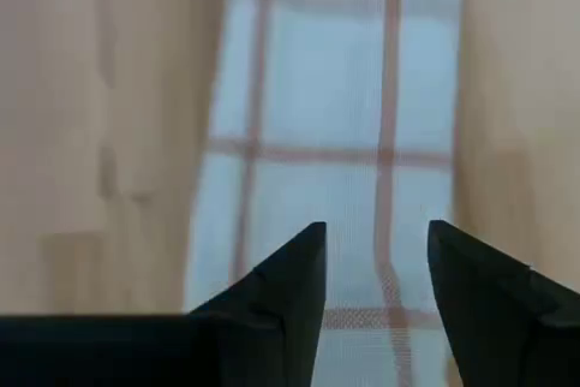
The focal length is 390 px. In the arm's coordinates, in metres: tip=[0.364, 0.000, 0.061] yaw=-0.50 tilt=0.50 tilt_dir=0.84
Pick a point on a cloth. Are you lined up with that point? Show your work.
Cloth: pixel (334, 106)
Spot straight below the gripper: (352, 236)
Gap right in the picture ≈ -0.008 m
Gap up in the picture ≈ 0.058 m
Picture right, in the arm's axes = (cos(yaw), sin(yaw)) = (cos(-0.50), sin(-0.50)) = (0.878, -0.479)
Picture up, in the arm's axes = (-sin(yaw), cos(yaw)) = (0.479, 0.878)
Move = gap right × picture right + gap up × picture up = -0.008 × (0.878, -0.479) + 0.058 × (0.479, 0.878) = (0.021, 0.055) m
Target = tip + move = (0.364, 0.000) + (0.021, 0.055) = (0.385, 0.055) m
Length of the move = √(0.021² + 0.055²) = 0.059 m
Lined up (within 0.02 m)? 0.059 ≥ 0.02, so no
